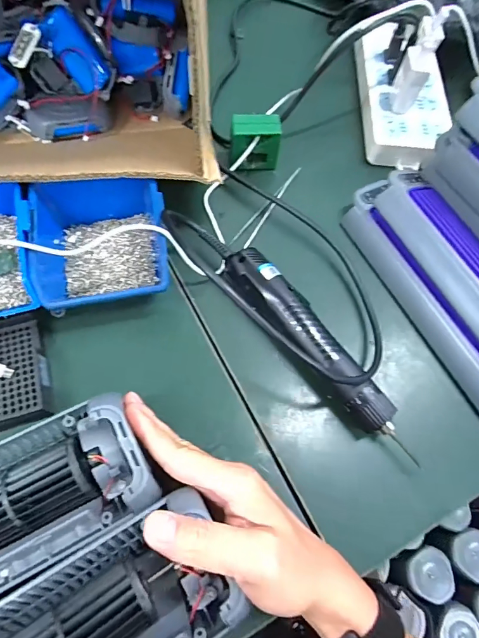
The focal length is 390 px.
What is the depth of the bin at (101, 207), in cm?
37.1
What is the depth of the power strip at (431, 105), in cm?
50.0
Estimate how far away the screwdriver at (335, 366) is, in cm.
35.4
